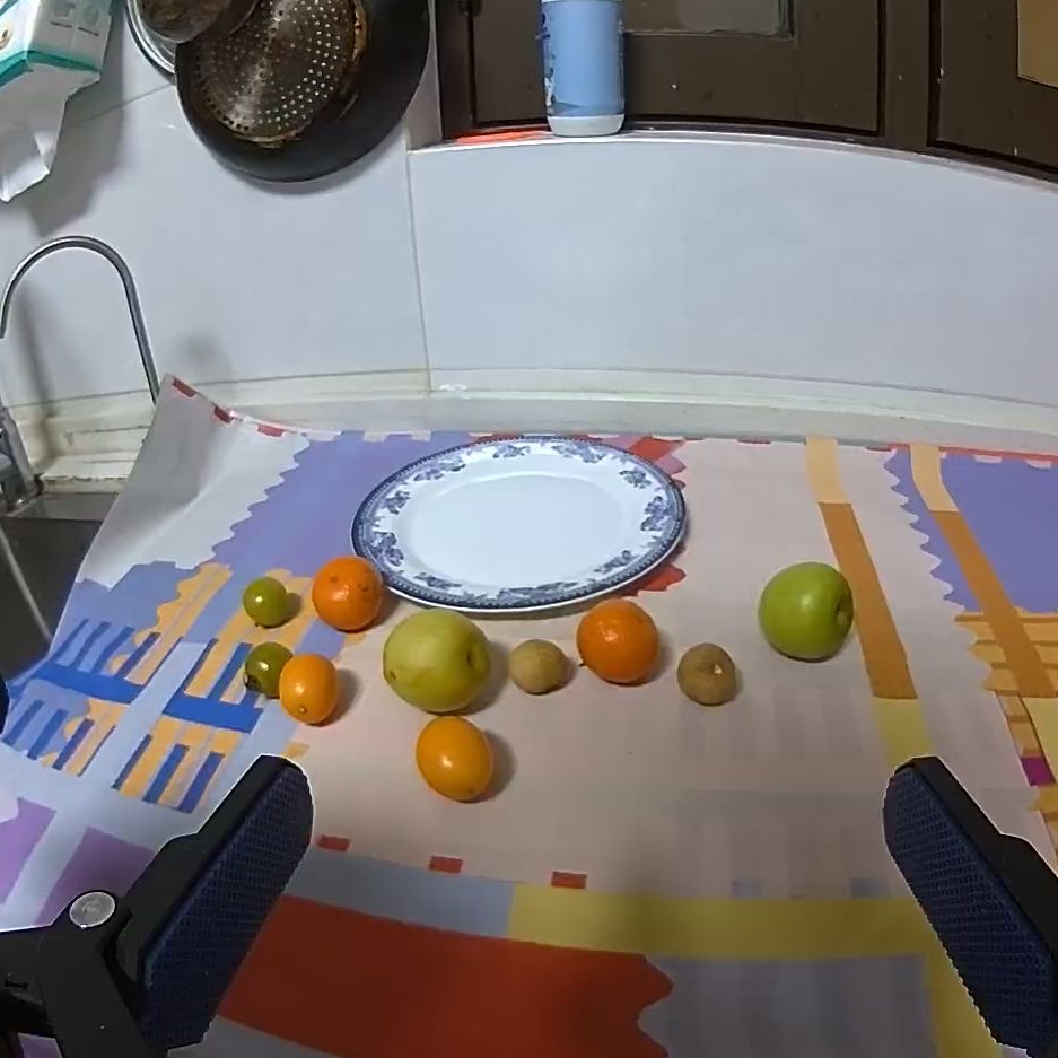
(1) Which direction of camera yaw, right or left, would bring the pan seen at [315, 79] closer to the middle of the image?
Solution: Left.
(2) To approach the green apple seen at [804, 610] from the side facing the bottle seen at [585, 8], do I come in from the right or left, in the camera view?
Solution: Left.
